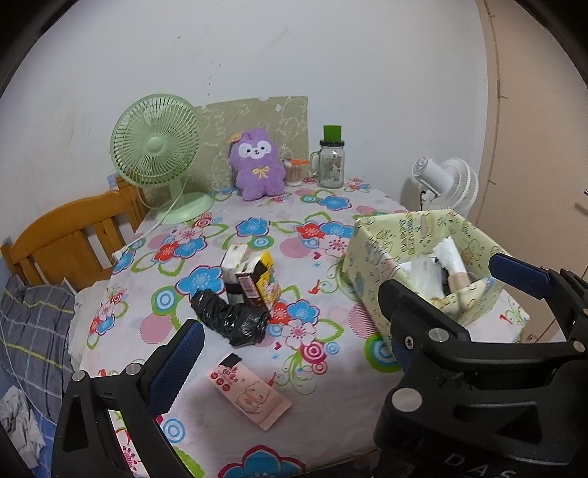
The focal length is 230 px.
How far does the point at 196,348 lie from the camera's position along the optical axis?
100 mm

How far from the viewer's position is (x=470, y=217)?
1069 mm

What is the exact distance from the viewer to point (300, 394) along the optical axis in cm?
19.8

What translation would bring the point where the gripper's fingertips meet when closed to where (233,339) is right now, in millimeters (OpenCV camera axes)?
(-68, 54, 96)

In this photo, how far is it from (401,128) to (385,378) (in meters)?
0.887

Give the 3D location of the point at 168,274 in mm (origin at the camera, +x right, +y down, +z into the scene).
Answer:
(-227, 30, 355)

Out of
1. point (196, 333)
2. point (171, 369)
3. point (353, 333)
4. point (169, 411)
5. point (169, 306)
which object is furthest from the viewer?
point (169, 306)

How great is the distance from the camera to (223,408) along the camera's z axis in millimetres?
183

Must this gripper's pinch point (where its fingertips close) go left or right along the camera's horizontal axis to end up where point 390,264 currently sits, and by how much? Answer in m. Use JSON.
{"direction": "right", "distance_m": 0.091}

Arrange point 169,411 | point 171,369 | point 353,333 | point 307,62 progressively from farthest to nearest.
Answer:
1. point 307,62
2. point 353,333
3. point 169,411
4. point 171,369

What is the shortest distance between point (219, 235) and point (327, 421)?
0.394 m

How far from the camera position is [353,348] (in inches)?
9.43

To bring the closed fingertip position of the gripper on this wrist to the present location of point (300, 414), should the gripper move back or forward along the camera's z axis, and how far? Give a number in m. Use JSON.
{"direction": "forward", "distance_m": 0.050}

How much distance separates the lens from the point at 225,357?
0.751 feet

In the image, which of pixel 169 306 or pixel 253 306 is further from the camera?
pixel 169 306

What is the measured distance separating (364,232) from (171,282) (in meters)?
0.309

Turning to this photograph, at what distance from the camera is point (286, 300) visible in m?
0.304

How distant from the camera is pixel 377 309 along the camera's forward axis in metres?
0.244

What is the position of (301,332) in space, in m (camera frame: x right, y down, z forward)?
(0.006, 0.090, 0.262)

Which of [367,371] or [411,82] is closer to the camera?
[367,371]

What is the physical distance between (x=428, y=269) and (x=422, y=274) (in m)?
0.012

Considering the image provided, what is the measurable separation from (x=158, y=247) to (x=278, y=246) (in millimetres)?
267

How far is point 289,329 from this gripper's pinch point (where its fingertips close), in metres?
0.144

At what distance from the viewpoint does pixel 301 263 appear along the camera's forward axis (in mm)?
367

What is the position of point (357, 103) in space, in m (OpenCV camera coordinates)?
(0.210, -0.533, 0.633)

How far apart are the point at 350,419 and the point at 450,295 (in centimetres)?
14.8
